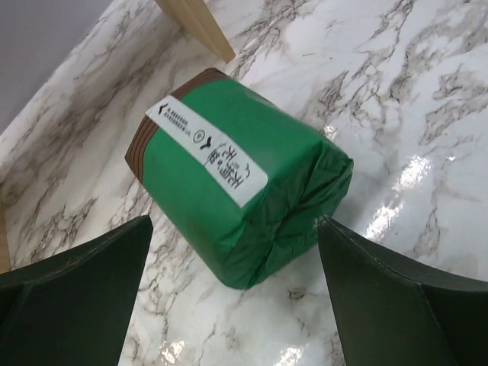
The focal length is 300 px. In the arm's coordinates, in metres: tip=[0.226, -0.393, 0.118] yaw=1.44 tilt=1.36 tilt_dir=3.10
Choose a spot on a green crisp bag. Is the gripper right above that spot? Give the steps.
Green crisp bag: at (242, 177)
Spot straight below the gripper: (233, 224)
Offset right in the image: about 0.011 m
Offset up in the image: about 0.020 m
Image right, in the arm's axes = (cos(yaw), sin(yaw)) = (cos(1.44), sin(1.44)) = (0.130, 0.991)
Image up, in the arm's axes = (-sin(yaw), cos(yaw)) = (-0.991, 0.130)
Move = offset right * image right + offset up * image up = 0.011 * (0.130, 0.991) + 0.020 * (-0.991, 0.130) = (-0.018, 0.014) m
New position = tip + move = (0.226, -0.393) + (-0.018, 0.014) = (0.208, -0.379) m
Length of the move = sqrt((-0.018)^2 + 0.014^2) = 0.023 m
Lined up (within 0.02 m)? 0.023 >= 0.02, so no
